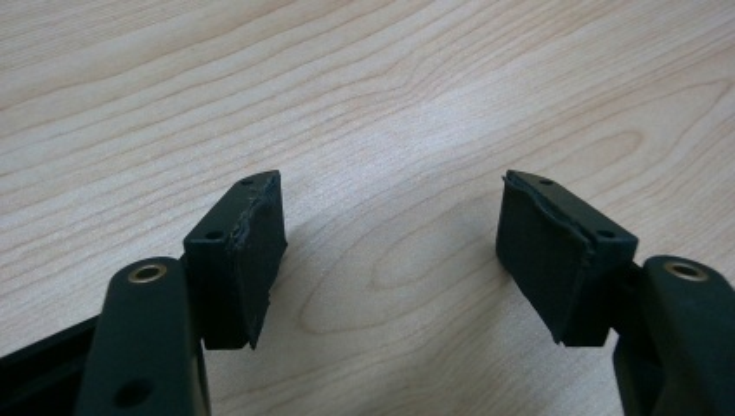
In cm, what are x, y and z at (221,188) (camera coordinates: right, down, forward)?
(-4.5, -0.6, 11.5)

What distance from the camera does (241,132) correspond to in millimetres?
124

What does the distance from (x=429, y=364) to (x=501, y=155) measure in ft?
0.229

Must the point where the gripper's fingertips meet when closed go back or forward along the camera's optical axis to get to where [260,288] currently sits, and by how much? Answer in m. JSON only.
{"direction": "back", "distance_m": 0.027}

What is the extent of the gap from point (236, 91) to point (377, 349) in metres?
0.098

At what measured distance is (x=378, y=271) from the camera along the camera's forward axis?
0.345ft

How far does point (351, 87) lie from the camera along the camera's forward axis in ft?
0.439

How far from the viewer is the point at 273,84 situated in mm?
134

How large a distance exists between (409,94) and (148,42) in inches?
3.95

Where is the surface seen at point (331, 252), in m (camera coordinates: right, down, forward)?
(-0.010, 0.012, 0.107)

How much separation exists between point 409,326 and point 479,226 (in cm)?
3.6

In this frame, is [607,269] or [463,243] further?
[463,243]

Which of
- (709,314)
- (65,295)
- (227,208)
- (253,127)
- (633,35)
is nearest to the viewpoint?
(709,314)

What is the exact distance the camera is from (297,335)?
97 millimetres

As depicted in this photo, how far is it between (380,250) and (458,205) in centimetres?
2.8

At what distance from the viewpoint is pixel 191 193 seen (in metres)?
0.114

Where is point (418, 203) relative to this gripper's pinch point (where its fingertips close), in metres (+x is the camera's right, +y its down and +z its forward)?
(0.011, 0.003, 0.007)

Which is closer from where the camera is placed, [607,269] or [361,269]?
[607,269]

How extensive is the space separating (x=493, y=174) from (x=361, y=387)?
74mm

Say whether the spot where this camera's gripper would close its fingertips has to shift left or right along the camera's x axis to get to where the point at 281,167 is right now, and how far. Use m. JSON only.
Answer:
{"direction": "left", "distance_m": 0.032}

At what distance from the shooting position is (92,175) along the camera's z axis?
0.379 feet

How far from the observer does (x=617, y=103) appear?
0.134 m

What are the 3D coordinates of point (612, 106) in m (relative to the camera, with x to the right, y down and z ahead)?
(0.088, -0.036, 0.133)

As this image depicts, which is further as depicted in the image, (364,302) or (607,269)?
(364,302)

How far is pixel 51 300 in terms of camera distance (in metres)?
0.099

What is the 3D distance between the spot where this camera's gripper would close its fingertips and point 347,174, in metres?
0.017

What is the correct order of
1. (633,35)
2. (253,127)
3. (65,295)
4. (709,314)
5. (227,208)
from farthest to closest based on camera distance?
(633,35) → (253,127) → (65,295) → (227,208) → (709,314)
